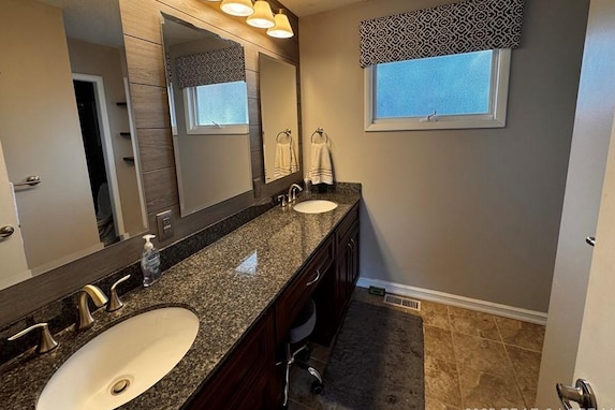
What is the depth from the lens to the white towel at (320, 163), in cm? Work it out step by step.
Edges: (320, 142), (320, 184)
True size across the line of sight ≈ 36.0 cm
Size in pixels = 184 - 142 = 42 px
Focal length ≈ 270 px
Depth = focal length * true size / size in pixels = 270 * 36.0 / 42 = 231.4 cm
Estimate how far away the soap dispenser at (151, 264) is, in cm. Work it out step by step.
Edges: (150, 234), (150, 286)
True size across the line of sight ≈ 21.1 cm
Size in pixels = 286 - 234 = 52 px
Depth = focal length * true size / size in pixels = 270 * 21.1 / 52 = 109.6 cm
